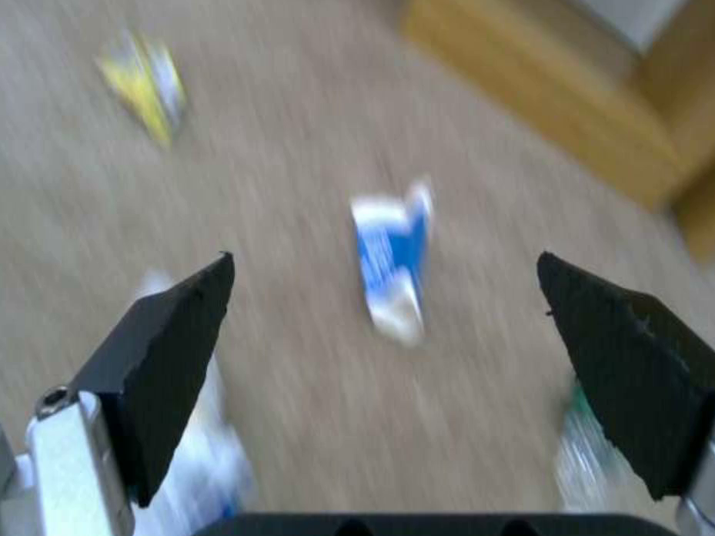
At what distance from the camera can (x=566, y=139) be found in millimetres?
638

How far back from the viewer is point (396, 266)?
0.382 m

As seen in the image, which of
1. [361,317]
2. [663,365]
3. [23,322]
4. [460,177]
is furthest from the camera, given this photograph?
[460,177]

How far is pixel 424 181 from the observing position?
1.578ft

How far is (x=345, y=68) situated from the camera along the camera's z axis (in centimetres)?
52.0

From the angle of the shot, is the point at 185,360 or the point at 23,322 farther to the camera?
the point at 23,322

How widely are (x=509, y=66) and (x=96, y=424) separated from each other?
667mm

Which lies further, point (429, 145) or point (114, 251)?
point (429, 145)

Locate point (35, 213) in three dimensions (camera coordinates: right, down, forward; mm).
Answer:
(-243, -31, 281)

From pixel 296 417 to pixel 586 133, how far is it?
603mm

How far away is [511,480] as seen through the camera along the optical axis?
1.121 ft

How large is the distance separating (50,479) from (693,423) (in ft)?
0.382

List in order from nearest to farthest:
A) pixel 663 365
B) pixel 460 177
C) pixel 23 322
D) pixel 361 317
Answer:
pixel 663 365, pixel 23 322, pixel 361 317, pixel 460 177

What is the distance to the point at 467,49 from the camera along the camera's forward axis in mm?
610

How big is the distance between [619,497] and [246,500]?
374 mm

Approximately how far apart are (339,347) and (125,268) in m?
0.178

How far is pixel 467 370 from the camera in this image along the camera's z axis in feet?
1.236

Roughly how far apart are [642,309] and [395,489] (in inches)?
9.74

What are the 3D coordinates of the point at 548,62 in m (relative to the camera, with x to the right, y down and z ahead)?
(0.305, -0.246, 0.595)

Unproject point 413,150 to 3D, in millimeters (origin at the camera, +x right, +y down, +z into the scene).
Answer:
(75, -117, 500)

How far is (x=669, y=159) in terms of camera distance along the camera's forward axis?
603 mm

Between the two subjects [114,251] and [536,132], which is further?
[536,132]

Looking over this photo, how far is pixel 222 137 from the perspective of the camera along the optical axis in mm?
383
